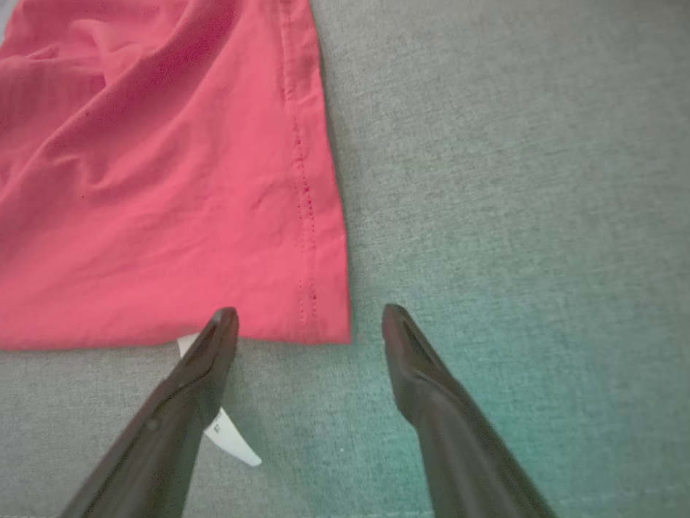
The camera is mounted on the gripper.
Measured from the camera, the surface at 297,50 sits behind the surface at 344,378 by 39 mm.
From the lens, the hem seen at 325,317 is about 128 mm away.
The camera sees the surface at 376,99 at a depth of 160 mm.
distance from the hem seen at 325,317 to the surface at 226,440 is roughly 57 mm
When the surface at 252,135 and the surface at 633,160 are compared by distance to the camera, the closer is the surface at 633,160.
